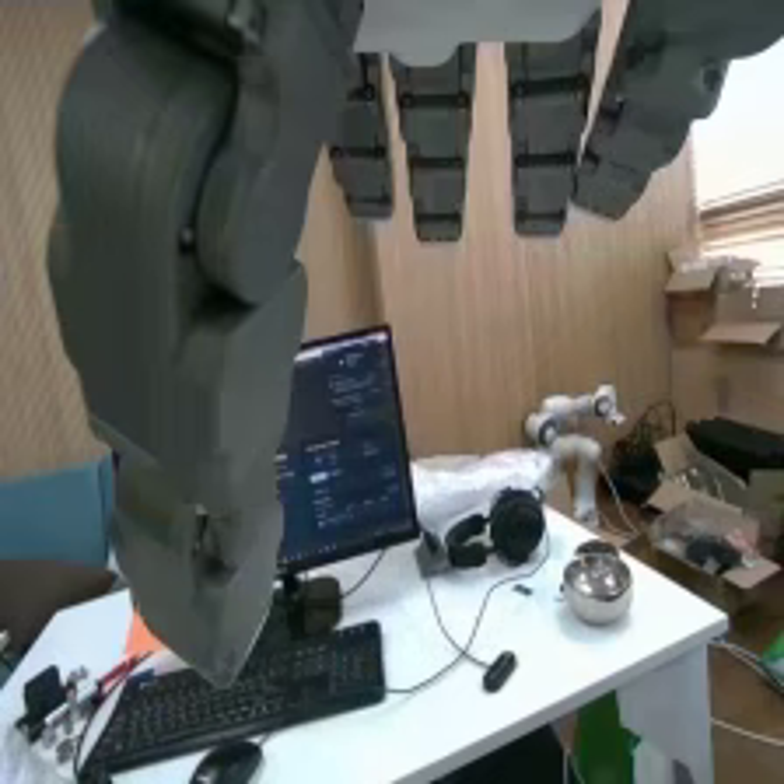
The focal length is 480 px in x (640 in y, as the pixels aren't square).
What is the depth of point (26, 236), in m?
2.17
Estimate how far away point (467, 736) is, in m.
0.63
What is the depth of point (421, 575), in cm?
100.0
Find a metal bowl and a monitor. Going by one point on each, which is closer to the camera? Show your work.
Metal bowl: pixel (596, 589), depth ≈ 78.1 cm
Monitor: pixel (344, 470), depth ≈ 93.4 cm
Compare the depths: 78.1 < 93.4
Closer: metal bowl
